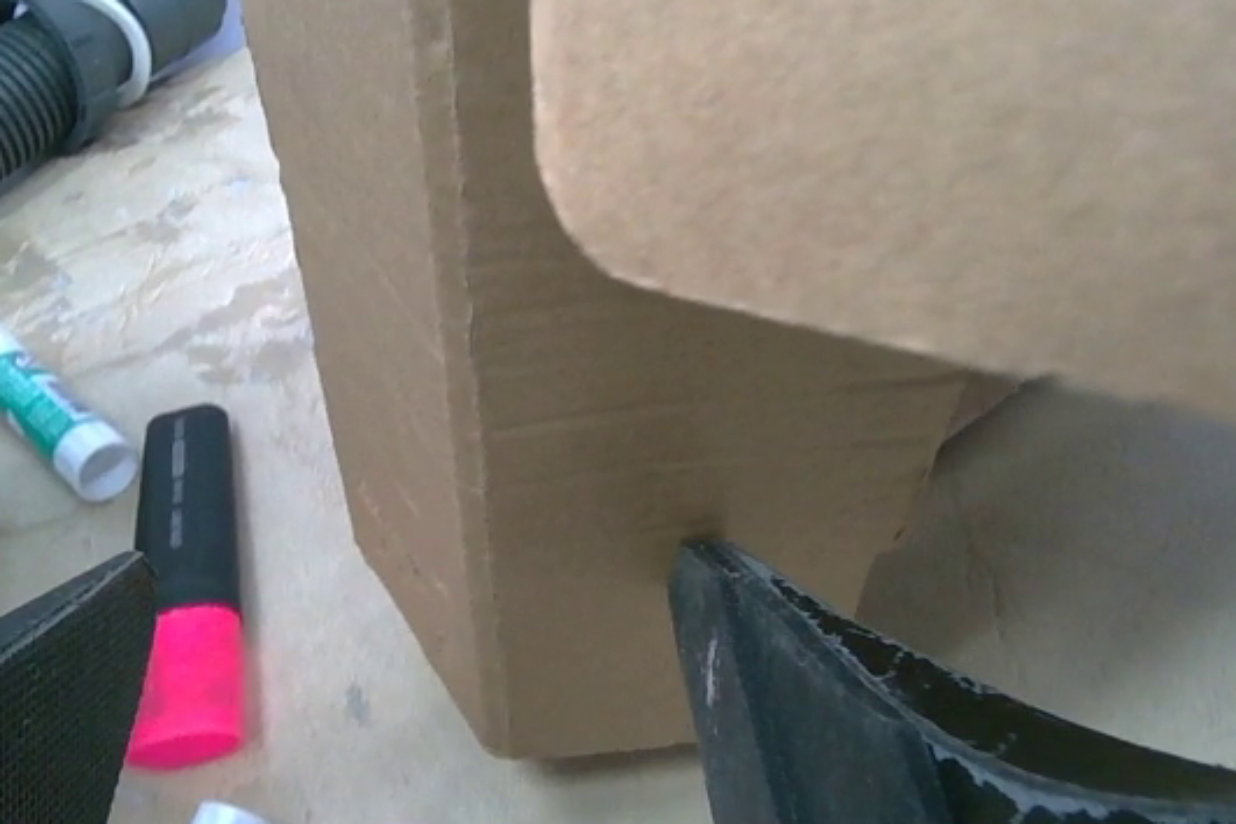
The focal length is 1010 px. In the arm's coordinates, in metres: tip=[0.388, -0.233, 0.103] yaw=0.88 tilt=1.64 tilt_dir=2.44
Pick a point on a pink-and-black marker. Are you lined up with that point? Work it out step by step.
Pink-and-black marker: at (187, 732)
Going straight down, the gripper lands at: (453, 640)
Gap right in the image ≈ -0.067 m
Gap up in the image ≈ 0.016 m, after correcting for the viewing angle (in raw pixels, the point is below the landing spot)
Image right, in the arm's axes = (cos(yaw), sin(yaw)) = (cos(0.88), sin(0.88)) = (0.637, 0.771)
Image up, in the arm's axes = (-sin(yaw), cos(yaw)) = (-0.771, 0.637)
Move = gap right × image right + gap up × image up = -0.067 × (0.637, 0.771) + 0.016 × (-0.771, 0.637) = (-0.055, -0.041) m
New position = tip + move = (0.388, -0.233) + (-0.055, -0.041) = (0.333, -0.274) m
Distance to move = √((-0.055)² + (-0.041)²) = 0.069 m
Lined up (within 0.02 m)? 0.069 ≥ 0.02, so no
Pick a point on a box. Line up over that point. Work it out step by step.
Box: at (578, 422)
Going straight down, the gripper lands at: (453, 640)
Gap right in the image ≈ 0.024 m
Gap up in the image ≈ -0.001 m
Image right, in the arm's axes = (cos(yaw), sin(yaw)) = (cos(0.88), sin(0.88)) = (0.637, 0.771)
Image up, in the arm's axes = (-sin(yaw), cos(yaw)) = (-0.771, 0.637)
Move = gap right × image right + gap up × image up = 0.024 × (0.637, 0.771) + (-0.001) × (-0.771, 0.637) = (0.016, 0.018) m
New position = tip + move = (0.388, -0.233) + (0.016, 0.018) = (0.404, -0.215) m
Distance to move = √(0.016² + 0.018²) = 0.024 m
Already lined up (within 0.02 m)? 0.024 ≥ 0.02, so no
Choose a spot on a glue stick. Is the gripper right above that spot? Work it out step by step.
Glue stick: at (84, 448)
Going straight down, the gripper lands at: (453, 640)
Gap right in the image ≈ -0.113 m
Gap up in the image ≈ 0.100 m
Image right, in the arm's axes = (cos(yaw), sin(yaw)) = (cos(0.88), sin(0.88)) = (0.637, 0.771)
Image up, in the arm's axes = (-sin(yaw), cos(yaw)) = (-0.771, 0.637)
Move = gap right × image right + gap up × image up = -0.113 × (0.637, 0.771) + 0.100 × (-0.771, 0.637) = (-0.149, -0.023) m
New position = tip + move = (0.388, -0.233) + (-0.149, -0.023) = (0.239, -0.256) m
Distance to move = √((-0.149)² + (-0.023)²) = 0.151 m
Lined up (within 0.02 m)? 0.151 ≥ 0.02, so no
